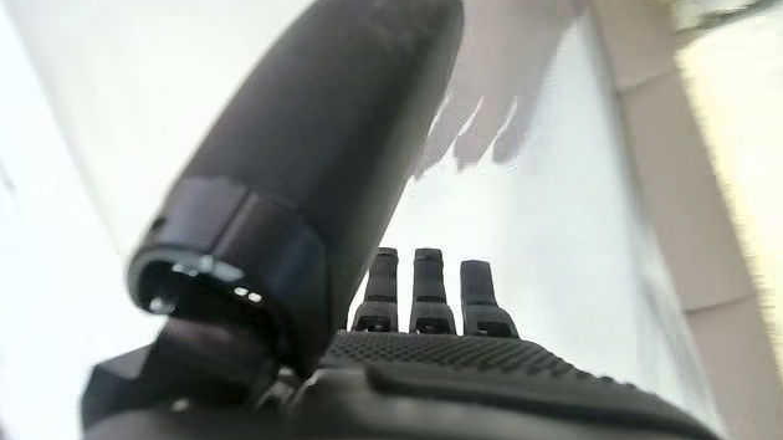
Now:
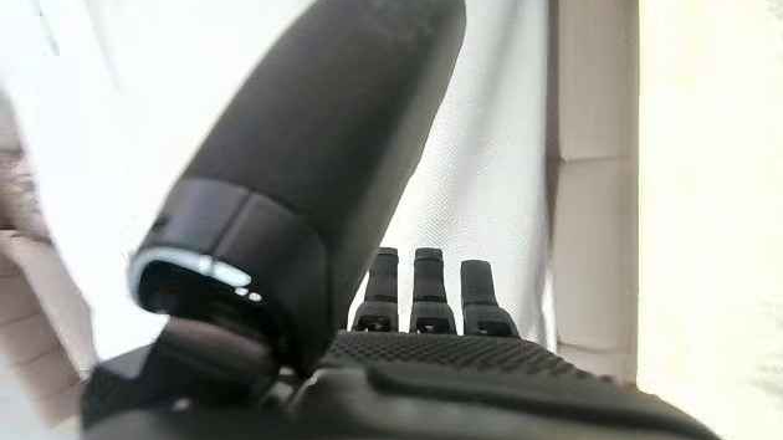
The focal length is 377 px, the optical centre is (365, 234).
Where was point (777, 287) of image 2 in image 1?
out of view
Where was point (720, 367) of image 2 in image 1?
out of view
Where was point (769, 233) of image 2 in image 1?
out of view
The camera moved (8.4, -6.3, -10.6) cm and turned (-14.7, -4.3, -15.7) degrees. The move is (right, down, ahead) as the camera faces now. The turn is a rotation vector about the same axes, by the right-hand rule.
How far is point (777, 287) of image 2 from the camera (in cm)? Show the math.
Match in image 1: out of view, so can't triangulate
Estimated depth ~ 53.9 cm
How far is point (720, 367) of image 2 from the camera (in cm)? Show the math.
Match in image 1: out of view, so can't triangulate
Estimated depth ~ 61.7 cm
